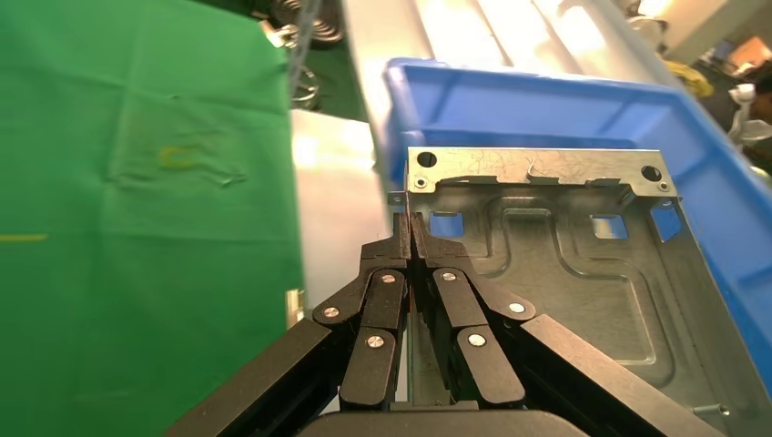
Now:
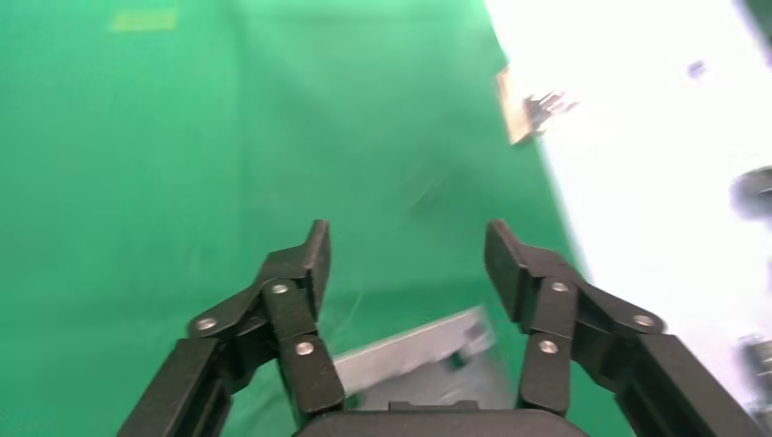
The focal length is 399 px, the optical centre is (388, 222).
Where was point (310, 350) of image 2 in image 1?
on the gripper
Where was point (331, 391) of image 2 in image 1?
on the gripper
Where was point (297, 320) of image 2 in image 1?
on the gripper
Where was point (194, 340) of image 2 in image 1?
on the gripper
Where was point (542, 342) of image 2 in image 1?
on the gripper
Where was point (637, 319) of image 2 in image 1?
on the gripper
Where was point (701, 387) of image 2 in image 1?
on the gripper
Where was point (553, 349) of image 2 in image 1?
on the gripper
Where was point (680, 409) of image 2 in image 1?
on the gripper
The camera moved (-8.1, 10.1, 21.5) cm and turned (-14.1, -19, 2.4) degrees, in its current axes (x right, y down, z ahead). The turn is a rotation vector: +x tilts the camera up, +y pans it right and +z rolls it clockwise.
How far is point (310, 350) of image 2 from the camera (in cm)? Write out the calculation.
Match in image 1: it moves with the camera, so can't triangulate
Estimated depth ≈ 8.7 cm
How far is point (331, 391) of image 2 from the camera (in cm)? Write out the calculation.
Match in image 1: it moves with the camera, so can't triangulate
Estimated depth ≈ 7.7 cm
